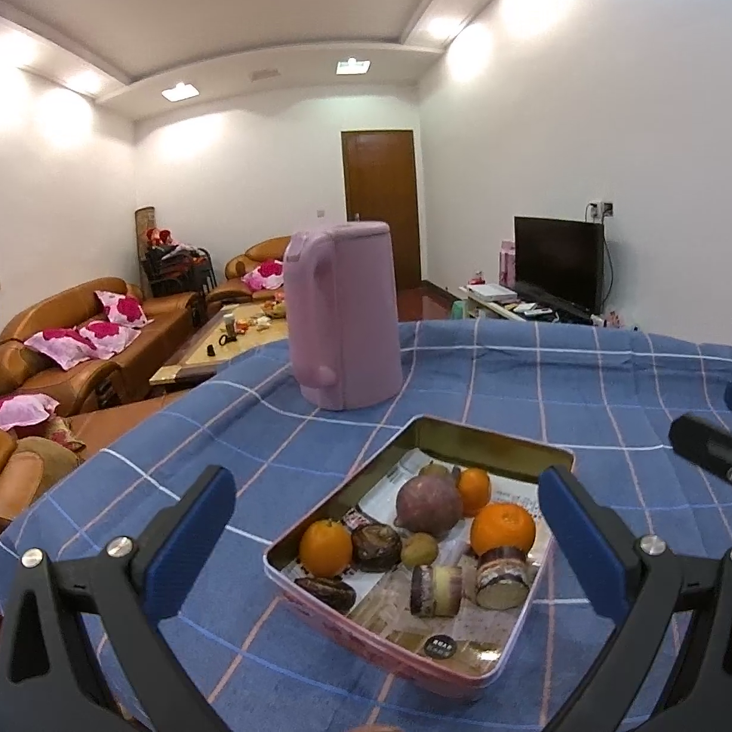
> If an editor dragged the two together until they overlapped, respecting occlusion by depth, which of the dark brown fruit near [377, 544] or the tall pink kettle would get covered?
the tall pink kettle
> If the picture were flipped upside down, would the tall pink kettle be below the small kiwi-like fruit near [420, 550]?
yes
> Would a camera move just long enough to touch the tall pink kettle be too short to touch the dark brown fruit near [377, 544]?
no
